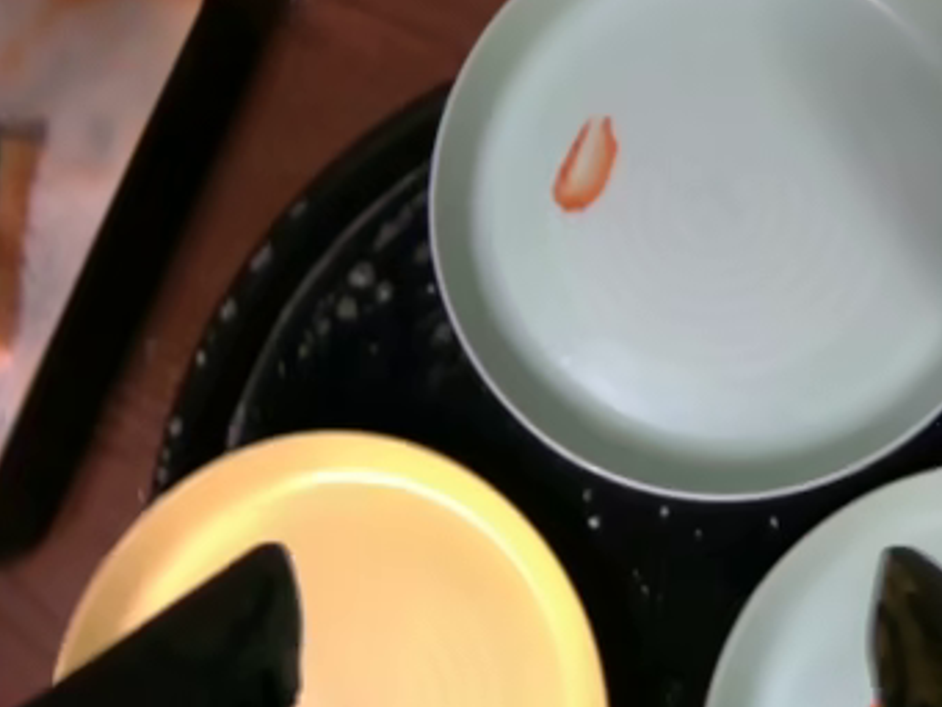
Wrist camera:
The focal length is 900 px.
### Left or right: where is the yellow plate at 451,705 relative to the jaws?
I'd say left.

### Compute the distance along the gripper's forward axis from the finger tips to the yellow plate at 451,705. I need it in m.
0.137 metres forward.

